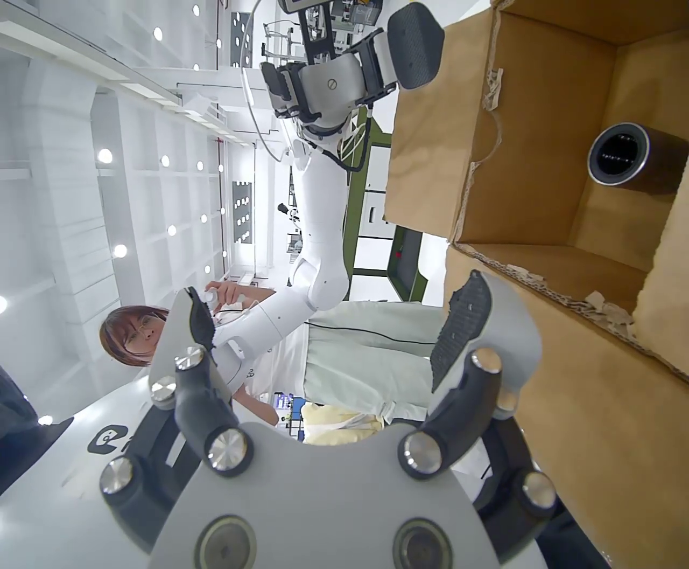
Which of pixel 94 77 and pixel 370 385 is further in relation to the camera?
pixel 94 77

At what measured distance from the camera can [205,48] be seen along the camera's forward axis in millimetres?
5541

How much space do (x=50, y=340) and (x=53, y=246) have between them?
159.9cm

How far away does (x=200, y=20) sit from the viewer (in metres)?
5.239

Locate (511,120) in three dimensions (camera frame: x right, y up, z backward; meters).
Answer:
(0.183, 0.156, -0.247)

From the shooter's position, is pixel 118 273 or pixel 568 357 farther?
pixel 118 273

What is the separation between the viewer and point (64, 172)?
368.4cm

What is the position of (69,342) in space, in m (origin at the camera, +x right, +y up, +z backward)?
(-4.629, -1.218, -4.230)

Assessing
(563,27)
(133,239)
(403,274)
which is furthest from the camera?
(133,239)

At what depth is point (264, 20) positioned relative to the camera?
519.2cm

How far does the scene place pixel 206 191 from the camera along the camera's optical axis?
680.7cm

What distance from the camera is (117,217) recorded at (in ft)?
15.056

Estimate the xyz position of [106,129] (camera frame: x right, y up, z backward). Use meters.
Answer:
(-3.849, 2.450, -4.104)

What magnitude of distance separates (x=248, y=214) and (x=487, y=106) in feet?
25.163

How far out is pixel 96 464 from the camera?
8.08 inches

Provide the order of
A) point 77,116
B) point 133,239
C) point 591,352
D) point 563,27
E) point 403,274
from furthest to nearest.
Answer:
point 133,239, point 77,116, point 403,274, point 563,27, point 591,352

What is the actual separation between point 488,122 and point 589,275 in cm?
17.2

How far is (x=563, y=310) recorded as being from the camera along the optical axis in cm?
15.8

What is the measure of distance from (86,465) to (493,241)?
1.510ft

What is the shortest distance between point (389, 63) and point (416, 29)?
3.1cm

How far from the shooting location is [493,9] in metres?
0.211

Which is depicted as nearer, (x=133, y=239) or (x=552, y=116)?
(x=552, y=116)

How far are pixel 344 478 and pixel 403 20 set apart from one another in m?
0.281
